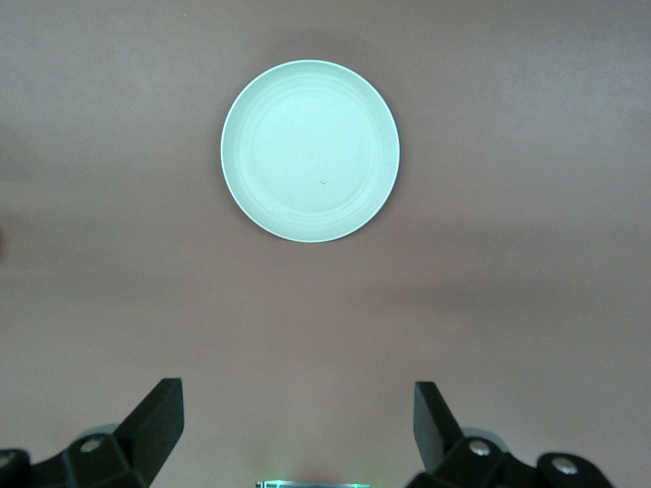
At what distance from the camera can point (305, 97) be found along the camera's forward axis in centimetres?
49.6

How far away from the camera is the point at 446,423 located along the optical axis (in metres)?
0.117

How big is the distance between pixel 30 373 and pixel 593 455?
3.002ft

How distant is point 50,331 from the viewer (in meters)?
0.590

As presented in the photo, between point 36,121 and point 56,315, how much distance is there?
0.913 ft

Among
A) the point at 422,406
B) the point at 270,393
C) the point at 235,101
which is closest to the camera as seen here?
the point at 422,406

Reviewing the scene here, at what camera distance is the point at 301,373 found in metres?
0.605

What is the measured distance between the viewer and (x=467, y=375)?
1.984 ft

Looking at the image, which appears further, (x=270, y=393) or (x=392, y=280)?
(x=270, y=393)

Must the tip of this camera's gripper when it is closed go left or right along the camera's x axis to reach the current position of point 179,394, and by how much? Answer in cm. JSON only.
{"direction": "left", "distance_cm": 4.5}

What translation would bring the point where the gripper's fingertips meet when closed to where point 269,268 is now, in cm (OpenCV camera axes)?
(-7.3, -2.6, 39.8)

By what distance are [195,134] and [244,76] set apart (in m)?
0.098

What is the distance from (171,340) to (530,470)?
1.892ft

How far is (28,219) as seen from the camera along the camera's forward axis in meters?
0.545

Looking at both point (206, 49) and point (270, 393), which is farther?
point (270, 393)

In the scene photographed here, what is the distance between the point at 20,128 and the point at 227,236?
301 millimetres

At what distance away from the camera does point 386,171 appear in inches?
20.15

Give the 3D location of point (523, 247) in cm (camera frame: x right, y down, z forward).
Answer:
(27.5, 0.3, 55.3)

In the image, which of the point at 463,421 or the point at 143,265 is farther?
the point at 463,421

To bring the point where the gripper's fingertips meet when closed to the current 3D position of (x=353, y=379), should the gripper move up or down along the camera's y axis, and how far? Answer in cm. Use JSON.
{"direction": "down", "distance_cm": 14.8}

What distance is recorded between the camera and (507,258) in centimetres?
55.7

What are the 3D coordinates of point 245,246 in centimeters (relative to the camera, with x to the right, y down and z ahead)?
(-11.6, 0.1, 55.4)

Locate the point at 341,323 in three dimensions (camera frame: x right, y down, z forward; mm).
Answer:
(19, 116, 583)

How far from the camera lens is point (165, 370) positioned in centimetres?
60.7

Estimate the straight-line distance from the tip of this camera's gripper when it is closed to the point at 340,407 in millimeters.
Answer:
499

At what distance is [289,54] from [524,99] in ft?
1.001

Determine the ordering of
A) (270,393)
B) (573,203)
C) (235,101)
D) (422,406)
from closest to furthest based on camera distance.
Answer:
(422,406) < (235,101) < (573,203) < (270,393)
